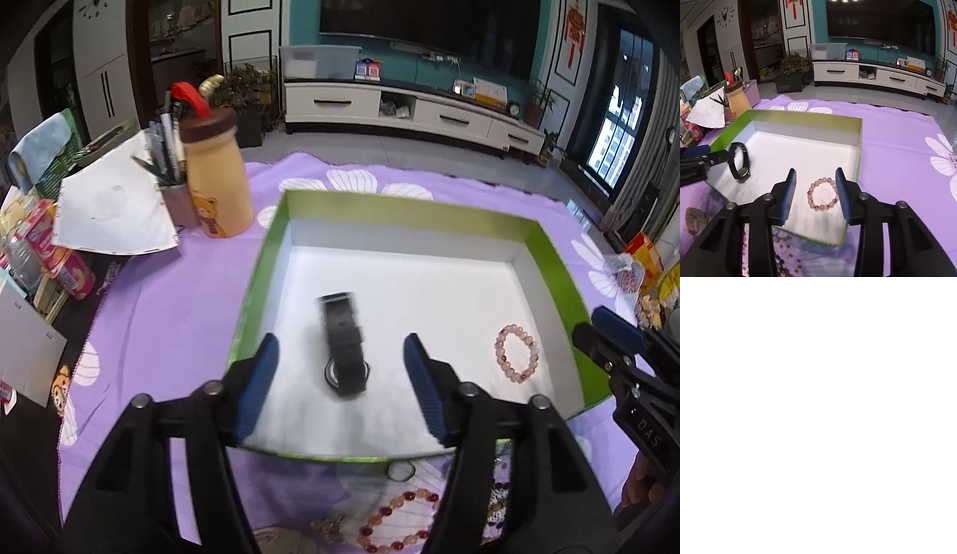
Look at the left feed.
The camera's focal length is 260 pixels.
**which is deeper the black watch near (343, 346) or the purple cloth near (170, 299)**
the purple cloth

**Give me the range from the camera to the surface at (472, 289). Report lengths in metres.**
0.254 m

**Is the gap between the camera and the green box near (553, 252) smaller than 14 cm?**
no

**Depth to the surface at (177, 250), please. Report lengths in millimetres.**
267 mm

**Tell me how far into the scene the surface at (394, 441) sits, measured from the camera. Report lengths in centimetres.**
15.8 cm

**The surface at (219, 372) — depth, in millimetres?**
186 mm

